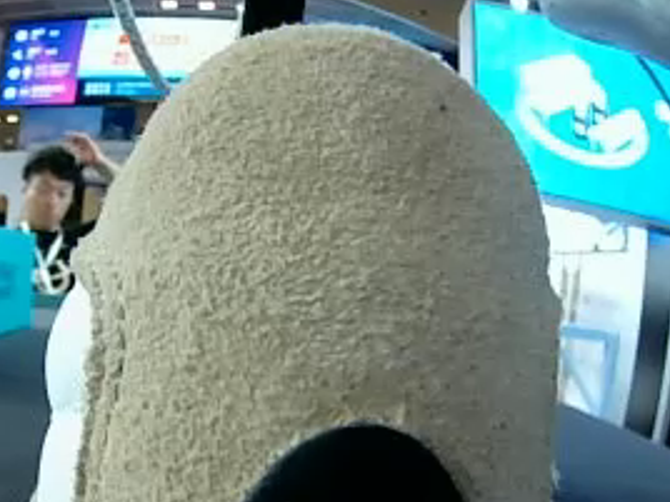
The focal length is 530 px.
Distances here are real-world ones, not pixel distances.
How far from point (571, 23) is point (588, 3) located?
0.105ft

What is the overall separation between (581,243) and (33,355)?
3718 mm

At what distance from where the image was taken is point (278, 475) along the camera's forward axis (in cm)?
4.4

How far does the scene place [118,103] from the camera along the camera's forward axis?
6.41 meters

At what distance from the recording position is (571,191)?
1.57m

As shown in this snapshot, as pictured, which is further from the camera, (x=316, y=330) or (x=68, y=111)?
(x=68, y=111)

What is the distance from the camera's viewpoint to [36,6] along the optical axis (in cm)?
607.9

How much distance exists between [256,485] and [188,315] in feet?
0.06

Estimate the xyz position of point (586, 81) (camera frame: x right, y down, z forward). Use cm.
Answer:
(85.6, -61.2, 160.5)

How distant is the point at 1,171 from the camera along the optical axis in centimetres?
504.8

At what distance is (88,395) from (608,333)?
2.65 meters

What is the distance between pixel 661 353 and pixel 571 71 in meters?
1.08

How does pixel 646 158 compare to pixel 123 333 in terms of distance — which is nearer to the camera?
pixel 123 333

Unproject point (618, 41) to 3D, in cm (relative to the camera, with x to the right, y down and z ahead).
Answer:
(28.4, -22.2, 44.7)

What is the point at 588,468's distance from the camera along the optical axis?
29.0 centimetres

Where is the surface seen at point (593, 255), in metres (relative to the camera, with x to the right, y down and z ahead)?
(1.780, -0.042, 3.350)

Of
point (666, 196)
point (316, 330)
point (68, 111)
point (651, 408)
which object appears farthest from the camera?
point (68, 111)

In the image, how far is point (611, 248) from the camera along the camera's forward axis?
3.09 m

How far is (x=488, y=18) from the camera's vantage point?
1629 millimetres

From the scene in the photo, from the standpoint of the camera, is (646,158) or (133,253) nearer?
(133,253)

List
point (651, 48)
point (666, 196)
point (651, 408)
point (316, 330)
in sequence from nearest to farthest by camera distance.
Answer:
point (316, 330) → point (651, 48) → point (666, 196) → point (651, 408)

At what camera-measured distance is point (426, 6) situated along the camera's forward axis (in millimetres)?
6385

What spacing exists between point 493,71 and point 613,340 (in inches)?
55.65
